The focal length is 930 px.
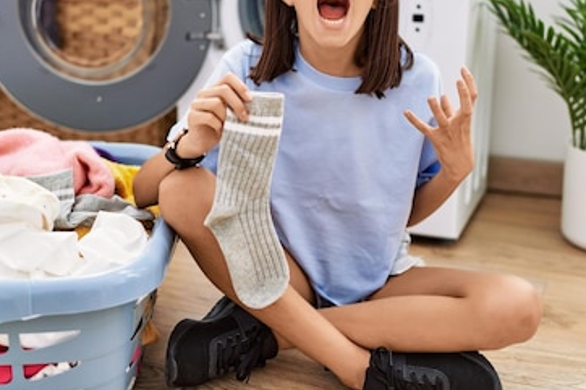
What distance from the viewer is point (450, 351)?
127 cm

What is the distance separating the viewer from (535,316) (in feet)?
4.13

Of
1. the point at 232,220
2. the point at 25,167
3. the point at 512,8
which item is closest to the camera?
the point at 232,220

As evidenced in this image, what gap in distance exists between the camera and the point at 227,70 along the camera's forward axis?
4.36 ft

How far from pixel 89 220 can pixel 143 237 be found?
0.13m

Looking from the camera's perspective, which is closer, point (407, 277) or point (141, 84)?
point (407, 277)

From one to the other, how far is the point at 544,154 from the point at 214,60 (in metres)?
0.87

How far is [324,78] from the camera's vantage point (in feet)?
4.29

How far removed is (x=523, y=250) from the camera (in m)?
1.91

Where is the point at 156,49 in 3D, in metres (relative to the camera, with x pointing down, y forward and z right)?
(-0.31, 1.94, -0.29)

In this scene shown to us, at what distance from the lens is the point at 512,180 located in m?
2.30

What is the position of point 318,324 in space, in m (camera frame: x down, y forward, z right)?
(0.18, 1.28, 0.03)

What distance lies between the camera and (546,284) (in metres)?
1.73

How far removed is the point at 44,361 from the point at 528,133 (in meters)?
1.50

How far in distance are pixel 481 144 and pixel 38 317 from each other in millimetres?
1265

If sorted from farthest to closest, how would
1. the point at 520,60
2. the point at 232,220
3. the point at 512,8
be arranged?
the point at 520,60 > the point at 512,8 > the point at 232,220

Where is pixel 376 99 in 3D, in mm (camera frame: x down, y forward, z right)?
(-134, 1306, 117)

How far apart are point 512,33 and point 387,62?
0.67m

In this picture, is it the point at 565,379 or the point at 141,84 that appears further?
the point at 141,84

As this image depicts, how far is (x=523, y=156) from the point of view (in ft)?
7.51

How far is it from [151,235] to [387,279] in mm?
364

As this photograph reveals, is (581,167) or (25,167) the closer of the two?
(25,167)

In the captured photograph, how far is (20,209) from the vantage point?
114 cm
